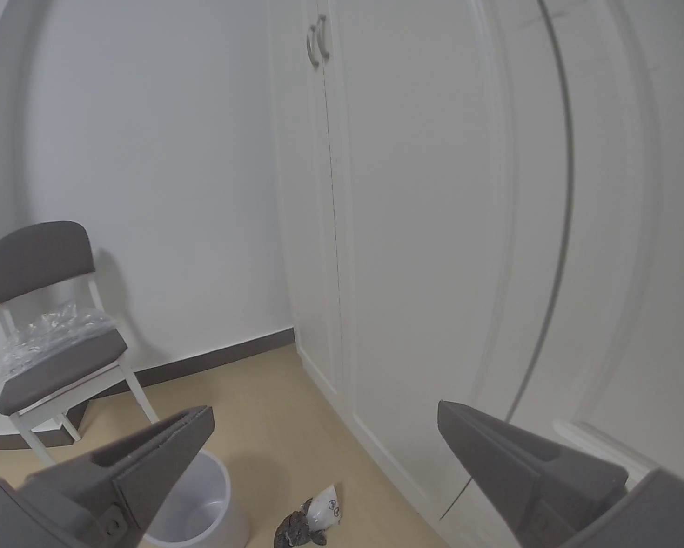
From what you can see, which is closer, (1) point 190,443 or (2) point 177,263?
(1) point 190,443

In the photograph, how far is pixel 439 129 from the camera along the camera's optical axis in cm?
25.0

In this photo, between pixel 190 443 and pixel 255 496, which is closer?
pixel 190 443

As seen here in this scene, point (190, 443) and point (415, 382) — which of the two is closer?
point (190, 443)

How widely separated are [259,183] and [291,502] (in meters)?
1.109

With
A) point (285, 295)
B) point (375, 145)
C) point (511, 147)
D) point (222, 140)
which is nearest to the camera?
point (511, 147)

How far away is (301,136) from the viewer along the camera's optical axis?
0.556 metres

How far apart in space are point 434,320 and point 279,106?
28.53 inches

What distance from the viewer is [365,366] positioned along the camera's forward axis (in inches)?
19.98

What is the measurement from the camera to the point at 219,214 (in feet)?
2.897

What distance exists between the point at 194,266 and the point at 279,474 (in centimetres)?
81.5

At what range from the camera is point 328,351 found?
0.679 m

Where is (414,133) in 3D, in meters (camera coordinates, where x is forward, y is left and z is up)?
(0.282, -0.095, 0.179)

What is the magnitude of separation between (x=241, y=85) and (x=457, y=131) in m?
0.974

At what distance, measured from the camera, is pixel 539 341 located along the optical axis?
0.196m

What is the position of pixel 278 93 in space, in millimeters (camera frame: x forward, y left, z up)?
(620, 181, 552)

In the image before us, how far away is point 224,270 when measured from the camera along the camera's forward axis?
3.098 ft

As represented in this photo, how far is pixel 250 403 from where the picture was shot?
0.813 metres

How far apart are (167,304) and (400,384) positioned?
3.079ft

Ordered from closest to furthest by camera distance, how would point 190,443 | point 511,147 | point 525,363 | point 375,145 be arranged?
point 190,443, point 511,147, point 525,363, point 375,145

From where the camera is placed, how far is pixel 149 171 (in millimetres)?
697

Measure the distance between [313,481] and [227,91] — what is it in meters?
1.380

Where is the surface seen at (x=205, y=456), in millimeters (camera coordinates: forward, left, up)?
(383, 287, -392)
